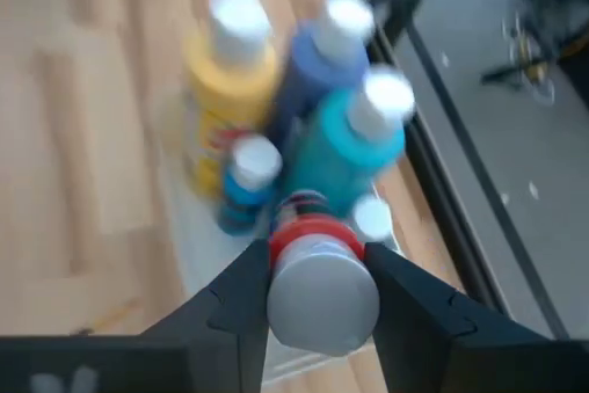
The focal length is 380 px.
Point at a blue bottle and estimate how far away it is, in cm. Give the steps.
Position in the image: (350, 145)
Edges: (315, 116), (391, 164)
Size in the image = √((391 - 315)² + (164 - 116)²) = 90 px
True size ≈ 4.8 cm
Depth = focal length × true size / size in the image = 380 × 4.8 / 90 = 20.3 cm
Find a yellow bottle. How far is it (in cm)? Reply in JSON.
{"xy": [231, 56], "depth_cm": 18.6}
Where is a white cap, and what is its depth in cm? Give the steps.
Position in the image: (383, 103)
Edges: (366, 137), (400, 72)
Size in the image = √((400 - 366)² + (137 - 72)²) = 73 px
True size ≈ 3.6 cm
Depth = focal length × true size / size in the image = 380 × 3.6 / 73 = 18.7 cm
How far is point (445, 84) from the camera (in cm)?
175.9
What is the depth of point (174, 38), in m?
0.364
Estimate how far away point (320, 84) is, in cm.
20.7
